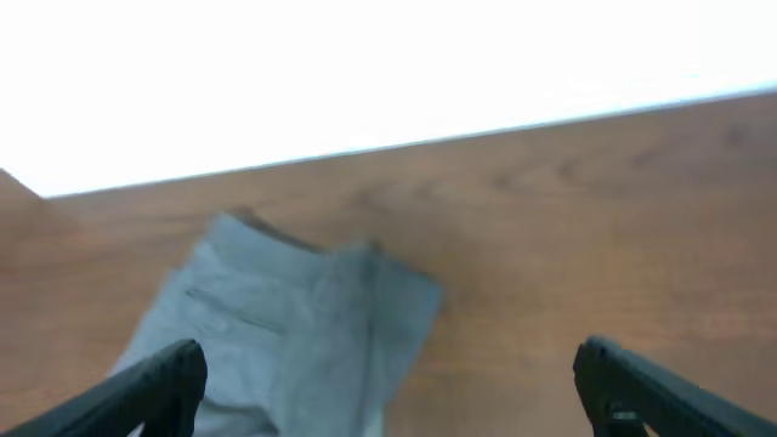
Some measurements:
<question>How far from the tips of my gripper is the point located at (x=293, y=340)? A rough figure will do.</question>
<answer>298 millimetres</answer>
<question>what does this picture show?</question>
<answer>A blurry view of a crumpled grey cloth lying on a brown wooden surface, with a bright white area behind it and two dark gripper tips at the bottom.</answer>
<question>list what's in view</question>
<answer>grey cloth, wooden surface, black gripper fingers</answer>
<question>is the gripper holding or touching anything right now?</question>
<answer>It doesn't look like it's holding anything; the fingers are open, though the left one overlaps the cloth in view so contact there is hard to rule out.</answer>
